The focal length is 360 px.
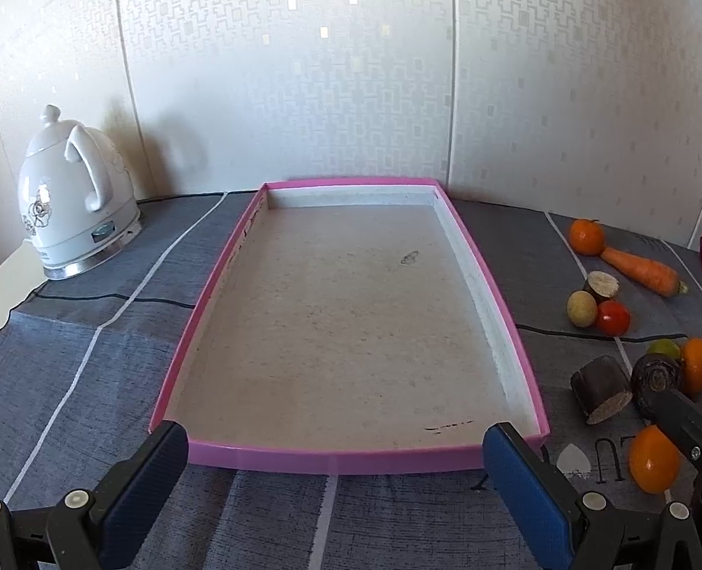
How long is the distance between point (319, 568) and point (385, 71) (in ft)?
1.310

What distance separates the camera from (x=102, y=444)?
15.5cm

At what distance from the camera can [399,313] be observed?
24.0 cm

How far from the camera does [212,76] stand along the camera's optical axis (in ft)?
1.100

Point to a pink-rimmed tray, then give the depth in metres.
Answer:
[337, 460], 0.132 metres

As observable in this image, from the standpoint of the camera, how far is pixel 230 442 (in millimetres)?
162

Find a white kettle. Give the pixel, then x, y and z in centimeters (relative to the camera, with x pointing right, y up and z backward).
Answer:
(75, 202), at (-28.3, 9.4, -27.9)

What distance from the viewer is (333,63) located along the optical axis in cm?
31.8

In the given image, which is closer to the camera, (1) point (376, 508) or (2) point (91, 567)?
(2) point (91, 567)

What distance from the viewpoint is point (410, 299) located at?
0.826ft

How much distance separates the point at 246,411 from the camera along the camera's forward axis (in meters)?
0.179

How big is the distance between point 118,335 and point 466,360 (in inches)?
9.52

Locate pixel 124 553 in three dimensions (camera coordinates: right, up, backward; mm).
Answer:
(-51, -59, -50)

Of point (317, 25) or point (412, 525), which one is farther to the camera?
point (317, 25)

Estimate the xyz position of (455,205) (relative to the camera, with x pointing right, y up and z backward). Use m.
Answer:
(0.117, 0.091, -0.380)

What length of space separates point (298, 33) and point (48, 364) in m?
0.389

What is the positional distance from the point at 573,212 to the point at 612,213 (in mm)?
60

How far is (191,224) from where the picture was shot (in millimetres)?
368

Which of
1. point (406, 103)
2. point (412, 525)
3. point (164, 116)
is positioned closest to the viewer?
point (412, 525)
